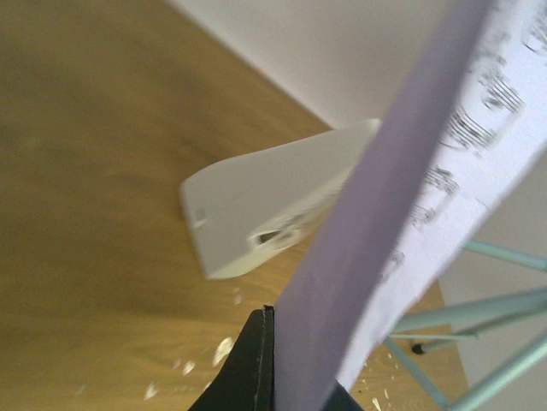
### What's the camera's distance to pixel (277,327)?
80 millimeters.

### is the camera less than 1000 millimeters away from pixel (478,273)
Write 1 for yes and 0 for no.
1

### Am I right that pixel (459,275) is closer to the camera than pixel (270,241), or not? Write 1 for yes and 0 for no.
0

### dist pixel (459,275) to pixel (478,273)?
44 millimeters.

### Under 800 millimeters from the camera, pixel (286,71)? Write 1 for yes and 0 for no.
1

### For this image, determine the depth of pixel (82,153).
279 millimeters.

### Estimate how far from the lens pixel (310,227) is.
337 millimeters.

